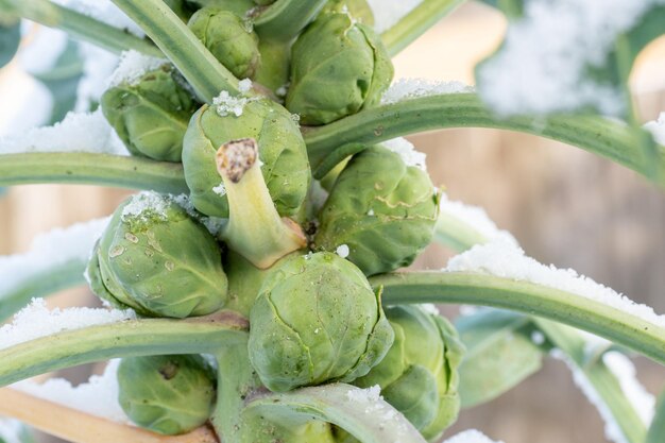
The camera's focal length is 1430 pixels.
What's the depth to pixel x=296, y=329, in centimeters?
34.2
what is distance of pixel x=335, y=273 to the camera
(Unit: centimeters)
34.5
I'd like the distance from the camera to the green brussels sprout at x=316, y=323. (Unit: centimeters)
34.2
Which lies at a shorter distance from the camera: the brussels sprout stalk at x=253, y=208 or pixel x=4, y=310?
brussels sprout stalk at x=253, y=208
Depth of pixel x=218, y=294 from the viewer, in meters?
0.374
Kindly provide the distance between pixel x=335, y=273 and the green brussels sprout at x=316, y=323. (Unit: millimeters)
13
